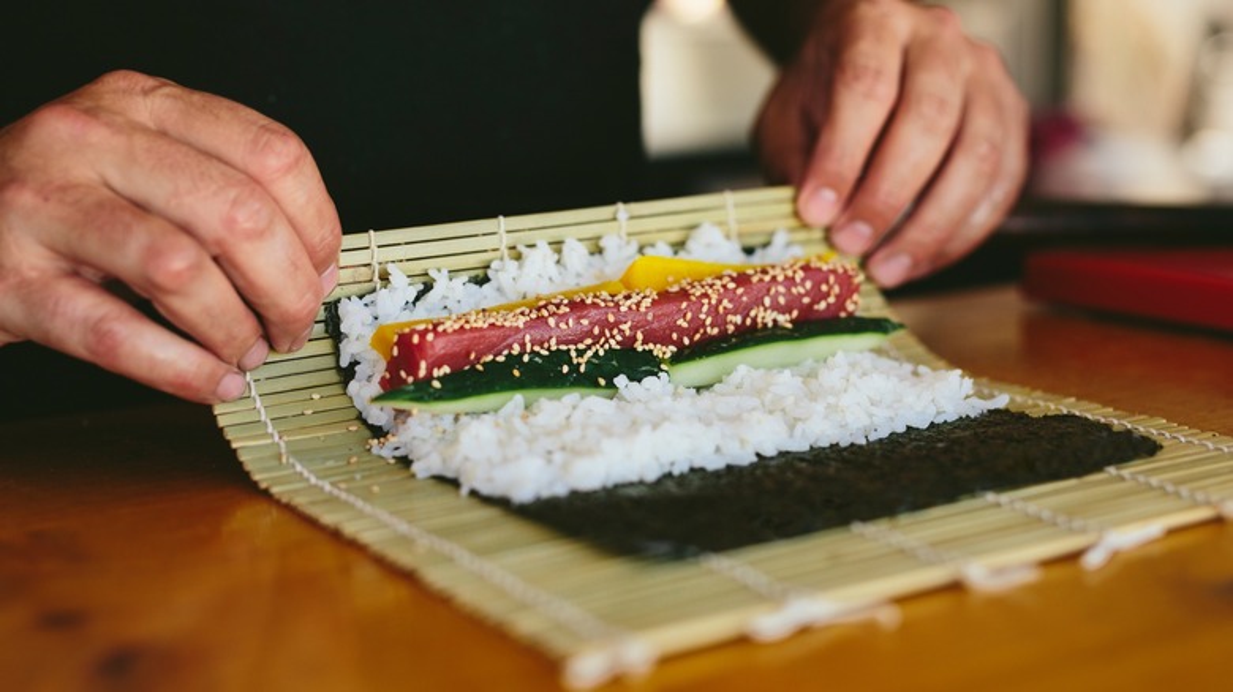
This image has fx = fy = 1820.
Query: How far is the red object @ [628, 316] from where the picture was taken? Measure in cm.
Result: 63.9 centimetres
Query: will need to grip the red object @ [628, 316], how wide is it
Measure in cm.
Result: 1.8 centimetres
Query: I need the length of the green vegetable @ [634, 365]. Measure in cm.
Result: 18.2 centimetres
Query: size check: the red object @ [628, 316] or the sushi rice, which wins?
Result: The sushi rice
